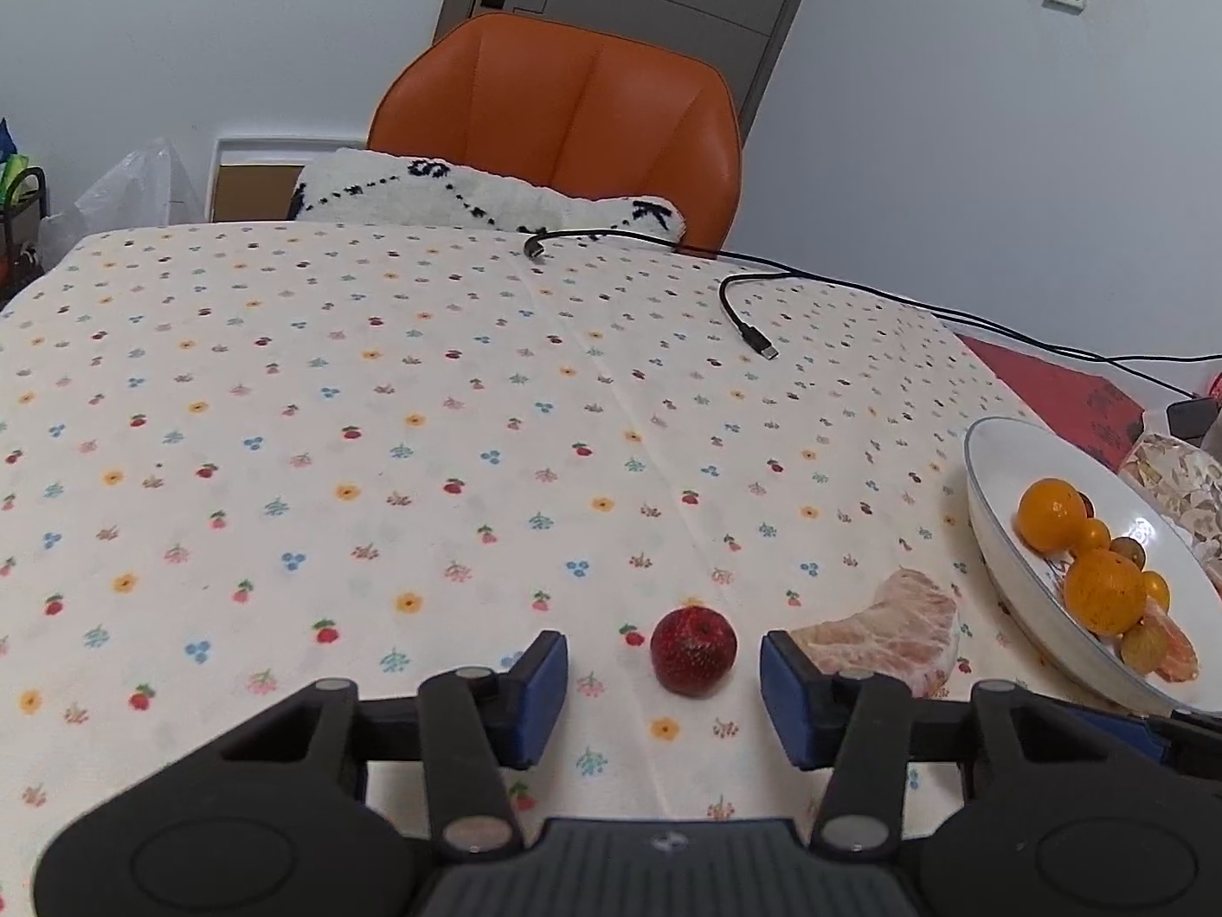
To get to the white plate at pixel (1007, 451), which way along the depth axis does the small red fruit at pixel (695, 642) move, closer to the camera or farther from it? farther
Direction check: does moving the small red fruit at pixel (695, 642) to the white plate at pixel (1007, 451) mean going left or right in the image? right
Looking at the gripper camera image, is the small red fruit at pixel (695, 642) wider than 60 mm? No.
